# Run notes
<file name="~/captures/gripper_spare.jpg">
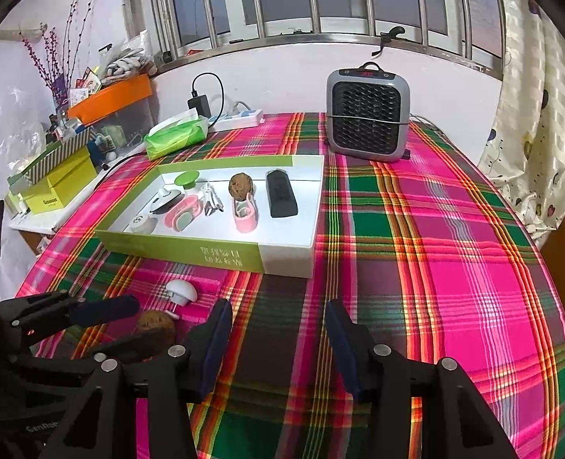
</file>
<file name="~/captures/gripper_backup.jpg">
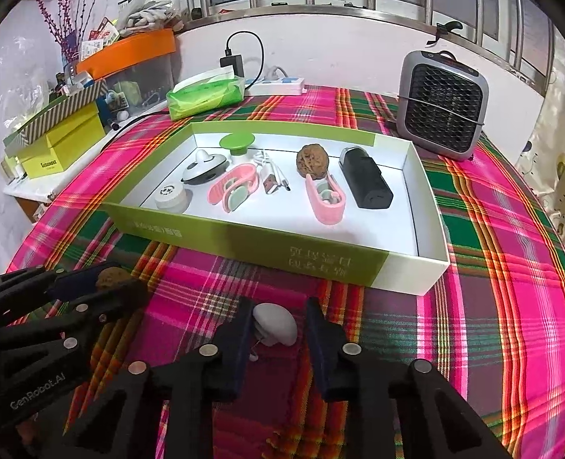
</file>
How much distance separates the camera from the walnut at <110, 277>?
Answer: 117 mm
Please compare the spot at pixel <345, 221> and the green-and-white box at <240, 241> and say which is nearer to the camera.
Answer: The green-and-white box at <240, 241>
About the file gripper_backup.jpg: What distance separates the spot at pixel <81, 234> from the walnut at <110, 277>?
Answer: 120 mm
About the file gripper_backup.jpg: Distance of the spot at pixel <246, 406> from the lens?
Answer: 90 mm
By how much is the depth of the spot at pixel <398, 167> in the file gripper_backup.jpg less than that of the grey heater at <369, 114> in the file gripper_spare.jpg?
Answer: 60 mm
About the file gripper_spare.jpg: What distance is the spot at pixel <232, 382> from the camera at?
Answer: 123 mm
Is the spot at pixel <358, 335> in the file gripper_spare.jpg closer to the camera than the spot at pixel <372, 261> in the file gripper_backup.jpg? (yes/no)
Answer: Yes
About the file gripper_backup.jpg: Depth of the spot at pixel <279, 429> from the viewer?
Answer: 82 mm
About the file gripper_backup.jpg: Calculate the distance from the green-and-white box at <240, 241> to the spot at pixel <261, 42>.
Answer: 569 mm
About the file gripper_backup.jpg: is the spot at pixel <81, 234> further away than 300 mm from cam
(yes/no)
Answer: No
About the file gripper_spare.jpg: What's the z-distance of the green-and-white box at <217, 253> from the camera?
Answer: 180 mm
